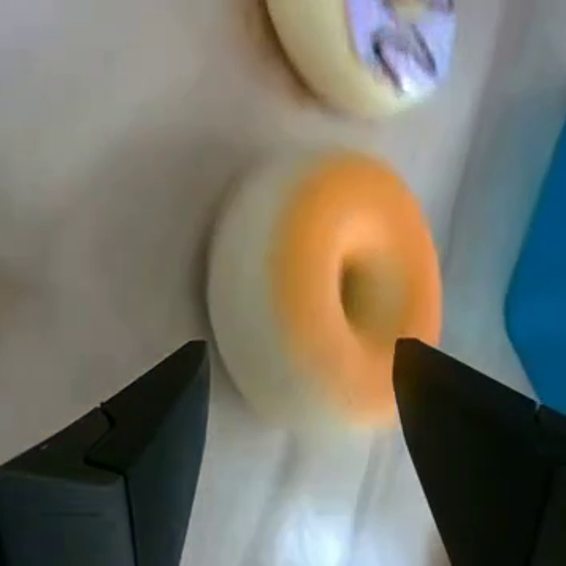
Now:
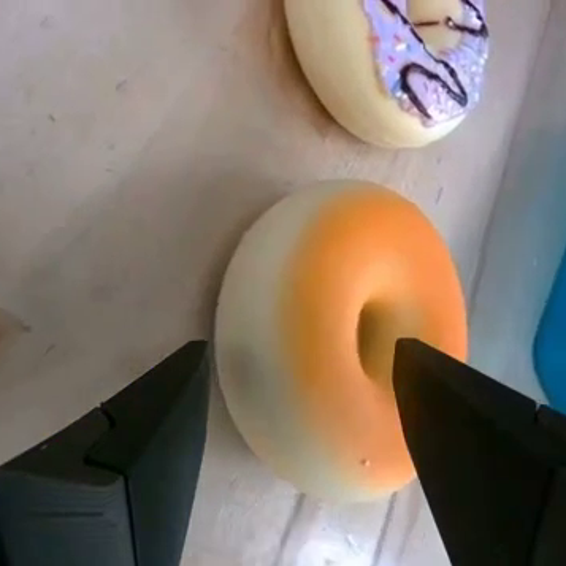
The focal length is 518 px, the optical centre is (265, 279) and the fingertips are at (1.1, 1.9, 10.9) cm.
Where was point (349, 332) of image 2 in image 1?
[333, 285]
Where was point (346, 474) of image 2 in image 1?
[334, 414]
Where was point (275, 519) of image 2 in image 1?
[268, 466]
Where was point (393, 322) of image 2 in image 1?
[375, 276]
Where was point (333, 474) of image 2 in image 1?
[322, 412]
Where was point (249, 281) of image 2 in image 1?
[239, 240]
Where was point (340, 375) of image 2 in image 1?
[325, 327]
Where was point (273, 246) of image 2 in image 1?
[259, 212]
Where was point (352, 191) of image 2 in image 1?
[332, 157]
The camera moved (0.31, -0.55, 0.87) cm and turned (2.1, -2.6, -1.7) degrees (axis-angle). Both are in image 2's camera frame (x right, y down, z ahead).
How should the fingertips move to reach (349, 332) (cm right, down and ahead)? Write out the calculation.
In image 1: (333, 285)
Lens distortion: small
Without the rotation = (333, 285) rotated by (-2.1, 2.6, 1.7) degrees = (357, 306)
Parallax in y = 306 - 332 = -26 px
Pixels from centre = 306 - 279 = 27 px
Depth = (focal length * move down - pixels from centre * move ahead) / parallax = (518 * (-0.55) - 27 * 0.87) / (-26) = (-284.9 - 23.49) / (-26) = -308.39 / (-26) = 11.9 cm
Right of the camera = (x - centre x) * depth / focal length = (349 - 265) * 11.9 / 518 = 1.9 cm
Down from the camera = (y - centre y) * depth / focal length = (332 - 279) * 11.9 / 518 = 1.2 cm
From the fingertips = (right, down, depth) - fingertips = (1.9, 1.2, 11.9) - (1.1, 1.9, 10.9) = (0.8, -0.7, 1.0) cm
Between the fingers? maybe
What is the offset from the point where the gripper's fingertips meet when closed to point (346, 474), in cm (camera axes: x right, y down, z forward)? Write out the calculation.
In image 1: (334, 414)
Lens distortion: small
Without the rotation = (334, 414) rotated by (-2.1, 2.6, 1.7) degrees = (355, 438)
Parallax in y = 438 - 474 = -36 px
Pixels from centre = 438 - 279 = 159 px
Depth = (focal length * move down - pixels from centre * move ahead) / parallax = (518 * (-0.55) - 159 * 0.87) / (-36) = (-284.9 - 138.33) / (-36) = -423.23 / (-36) = 11.8 cm
Right of the camera = (x - centre x) * depth / focal length = (346 - 265) * 11.8 / 518 = 1.8 cm
Down from the camera = (y - centre y) * depth / focal length = (474 - 279) * 11.8 / 518 = 4.4 cm
From the fingertips = (right, down, depth) - fingertips = (1.8, 4.4, 11.8) - (1.1, 1.9, 10.9) = (0.7, 2.5, 0.9) cm
Between the fingers? no
